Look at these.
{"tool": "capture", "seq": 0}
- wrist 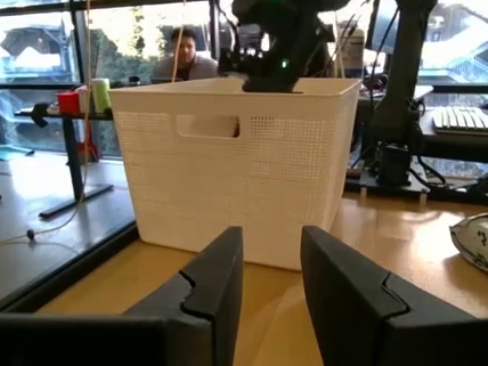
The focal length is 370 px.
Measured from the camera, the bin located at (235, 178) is 42 cm away.
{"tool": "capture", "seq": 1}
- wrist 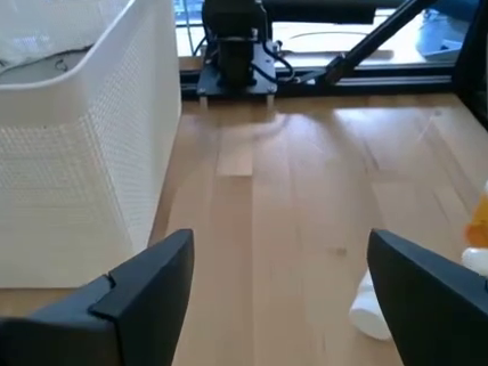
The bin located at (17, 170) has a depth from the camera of 23 cm.
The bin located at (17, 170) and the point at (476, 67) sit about 63 cm from each other.
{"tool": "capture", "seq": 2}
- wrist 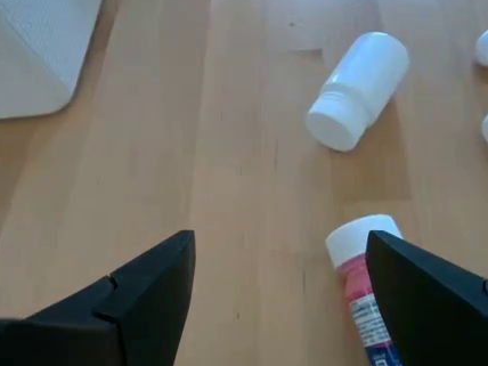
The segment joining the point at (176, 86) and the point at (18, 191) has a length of 15 cm.
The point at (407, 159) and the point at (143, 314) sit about 22 cm from each other.
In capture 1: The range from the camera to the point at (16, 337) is 4 cm.
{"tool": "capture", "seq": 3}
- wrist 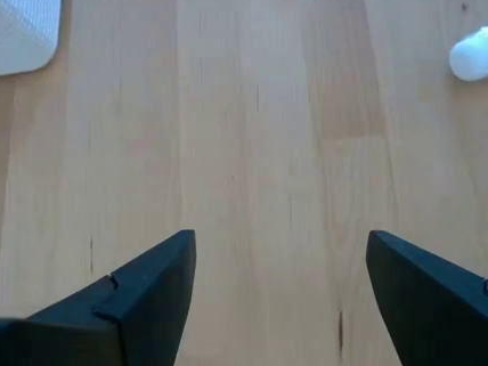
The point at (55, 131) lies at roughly 28 cm from the camera.
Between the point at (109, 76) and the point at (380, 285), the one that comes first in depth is the point at (380, 285).
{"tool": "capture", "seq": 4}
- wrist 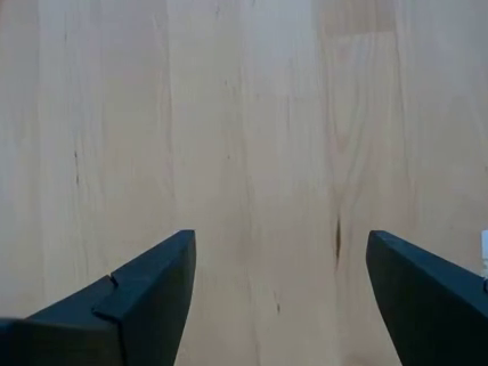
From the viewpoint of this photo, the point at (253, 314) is 22 cm away.
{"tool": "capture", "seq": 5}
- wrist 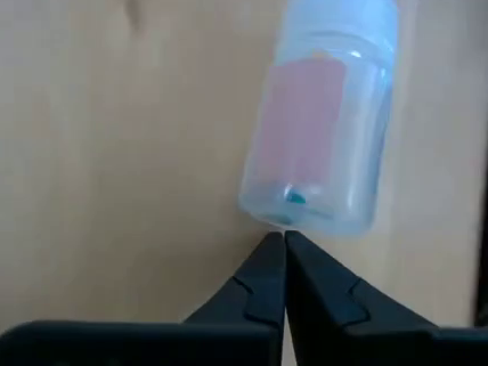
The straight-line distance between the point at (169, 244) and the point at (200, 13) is 7 cm.
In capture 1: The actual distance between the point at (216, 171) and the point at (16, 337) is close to 43 cm.
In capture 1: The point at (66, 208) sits 26 cm from the camera.
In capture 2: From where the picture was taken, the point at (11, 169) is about 28 cm away.
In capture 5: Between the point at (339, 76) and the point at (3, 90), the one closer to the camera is the point at (3, 90).
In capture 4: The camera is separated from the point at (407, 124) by 22 cm.
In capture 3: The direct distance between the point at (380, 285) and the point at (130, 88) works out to 25 cm.
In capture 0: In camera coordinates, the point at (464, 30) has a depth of 248 cm.
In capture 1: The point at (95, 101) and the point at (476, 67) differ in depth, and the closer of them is the point at (95, 101).
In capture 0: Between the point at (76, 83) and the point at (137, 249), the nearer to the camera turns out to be the point at (137, 249).
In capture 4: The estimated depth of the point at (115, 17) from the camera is 25 cm.
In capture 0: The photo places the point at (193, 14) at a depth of 320 cm.
